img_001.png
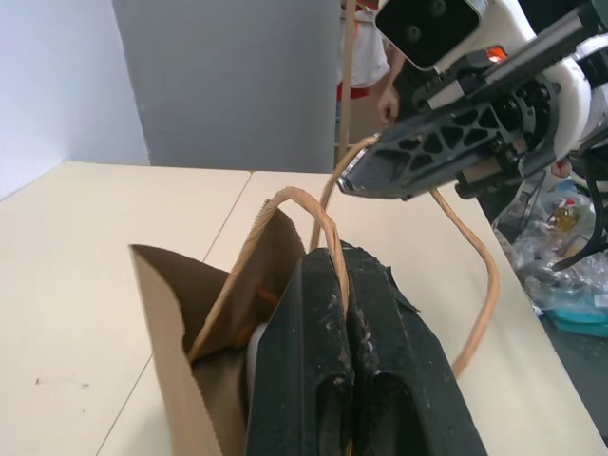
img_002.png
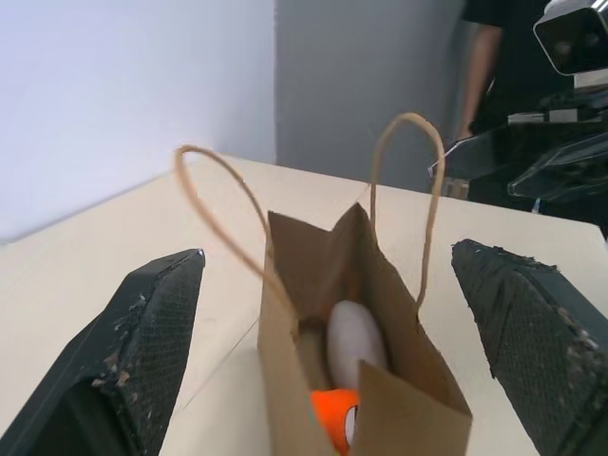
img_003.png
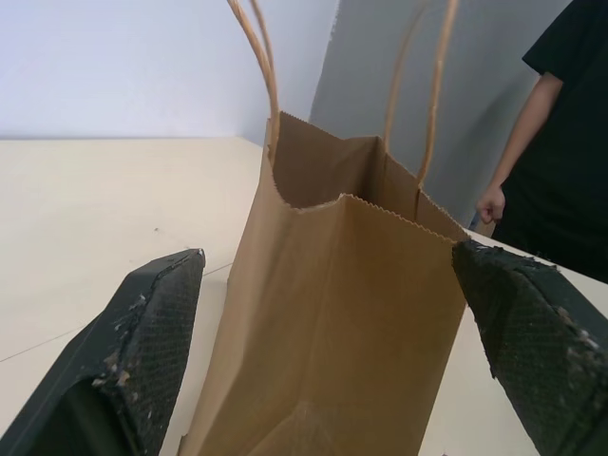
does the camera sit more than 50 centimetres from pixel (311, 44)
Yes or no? Yes
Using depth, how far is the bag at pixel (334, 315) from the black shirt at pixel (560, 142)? Approx. 96.8 centimetres
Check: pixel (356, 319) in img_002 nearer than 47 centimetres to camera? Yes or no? Yes
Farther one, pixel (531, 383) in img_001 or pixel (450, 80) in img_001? Pixel (531, 383) in img_001
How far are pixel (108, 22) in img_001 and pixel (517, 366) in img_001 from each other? Approx. 92.3 centimetres
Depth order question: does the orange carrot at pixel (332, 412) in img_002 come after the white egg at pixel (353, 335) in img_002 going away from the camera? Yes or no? No
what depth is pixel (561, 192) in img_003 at Approx. 86.9 centimetres
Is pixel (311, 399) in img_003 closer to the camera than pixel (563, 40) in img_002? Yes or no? Yes
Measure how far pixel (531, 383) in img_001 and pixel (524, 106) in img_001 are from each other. Approx. 27.8 centimetres
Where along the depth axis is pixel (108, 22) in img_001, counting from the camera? Approx. 76.2 centimetres
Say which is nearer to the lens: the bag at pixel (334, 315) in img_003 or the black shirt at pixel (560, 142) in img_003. The bag
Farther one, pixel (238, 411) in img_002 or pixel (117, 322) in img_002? Pixel (238, 411) in img_002
